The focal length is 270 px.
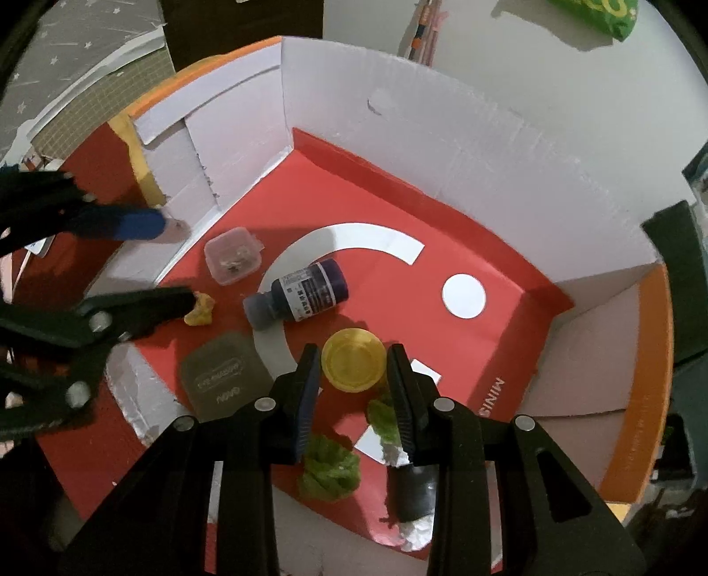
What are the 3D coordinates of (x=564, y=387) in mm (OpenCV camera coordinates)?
(113, 55, 105)

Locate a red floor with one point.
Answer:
(443, 231)

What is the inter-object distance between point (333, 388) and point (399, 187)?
15.1 cm

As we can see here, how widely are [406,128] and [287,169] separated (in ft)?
0.331

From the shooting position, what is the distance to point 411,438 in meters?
0.067

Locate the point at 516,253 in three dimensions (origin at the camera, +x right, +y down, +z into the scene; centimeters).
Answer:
(12.4, -2.3, 17.8)

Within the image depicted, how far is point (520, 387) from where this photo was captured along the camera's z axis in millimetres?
152

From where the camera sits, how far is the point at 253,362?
144 millimetres

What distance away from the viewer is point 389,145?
193 mm

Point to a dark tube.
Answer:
[414, 492]

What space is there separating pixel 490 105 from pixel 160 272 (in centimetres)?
25.9

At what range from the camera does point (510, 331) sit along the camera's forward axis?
0.168m

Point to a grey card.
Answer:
[224, 381]

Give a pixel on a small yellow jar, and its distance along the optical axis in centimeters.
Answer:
[353,363], 11.8 centimeters

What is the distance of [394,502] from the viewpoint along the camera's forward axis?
0.120m

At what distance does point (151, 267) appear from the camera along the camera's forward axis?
6.57 inches

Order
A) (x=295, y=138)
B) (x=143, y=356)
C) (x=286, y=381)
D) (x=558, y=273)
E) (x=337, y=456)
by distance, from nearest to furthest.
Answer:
1. (x=286, y=381)
2. (x=337, y=456)
3. (x=143, y=356)
4. (x=558, y=273)
5. (x=295, y=138)

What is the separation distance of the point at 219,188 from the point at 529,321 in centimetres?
26.4

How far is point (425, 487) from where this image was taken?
11.4cm

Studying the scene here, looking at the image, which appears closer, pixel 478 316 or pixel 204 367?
pixel 204 367

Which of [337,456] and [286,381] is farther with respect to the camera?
[337,456]
